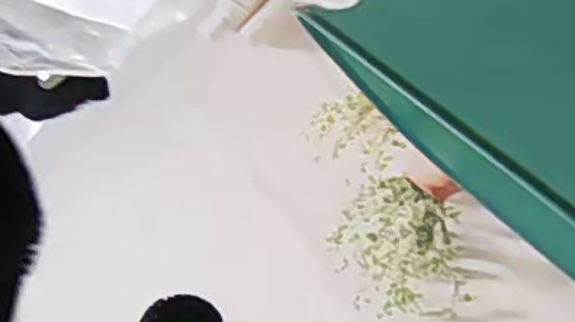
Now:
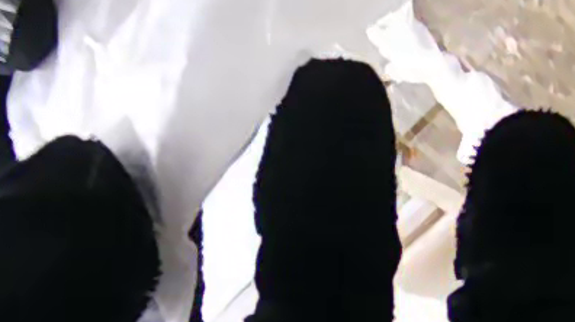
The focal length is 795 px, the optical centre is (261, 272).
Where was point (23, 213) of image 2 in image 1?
on the gripper
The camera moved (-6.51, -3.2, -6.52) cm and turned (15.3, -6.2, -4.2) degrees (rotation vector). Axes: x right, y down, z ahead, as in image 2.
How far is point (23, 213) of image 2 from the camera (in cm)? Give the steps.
Same point in image 1: it moves with the camera, so can't triangulate
Depth ≈ 7.7 cm
